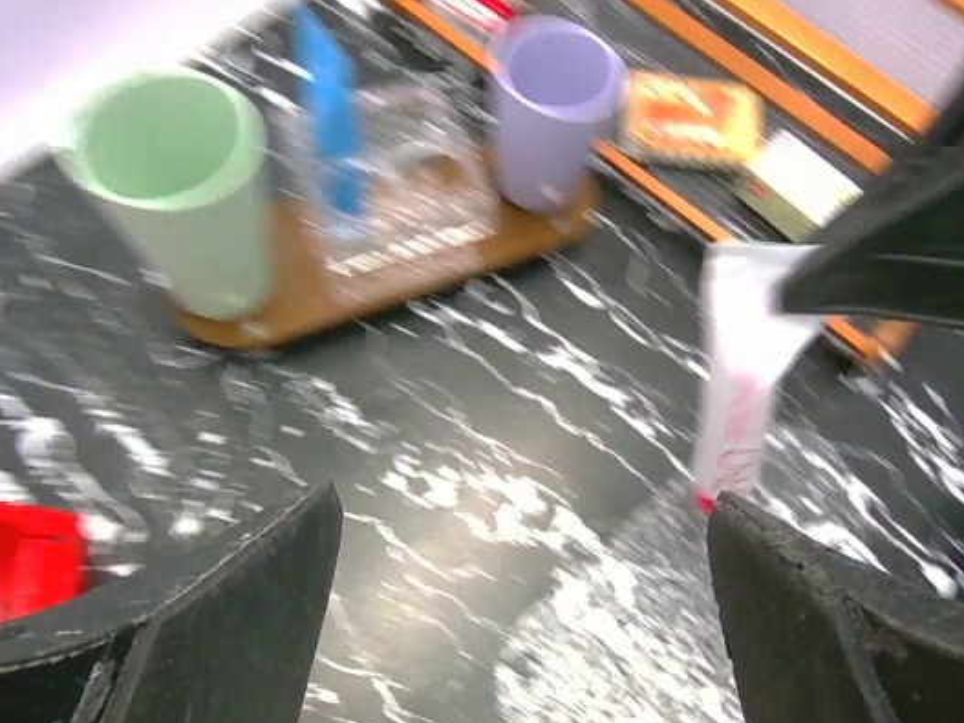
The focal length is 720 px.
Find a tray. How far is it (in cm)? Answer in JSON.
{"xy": [315, 299], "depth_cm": 46.1}
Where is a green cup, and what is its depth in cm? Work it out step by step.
Position in the image: (165, 149)
Opposite edges: (114, 87), (273, 270)
Span in the image = sqrt((273 - 114)^2 + (270 - 87)^2) = 242 px
Real span: about 12.6 cm
Distance from the camera = focal length * real span / span in the image = 720 * 12.6 / 242 = 37.5 cm
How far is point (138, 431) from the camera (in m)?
0.44
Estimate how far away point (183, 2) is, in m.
0.57
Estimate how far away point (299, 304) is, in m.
0.46
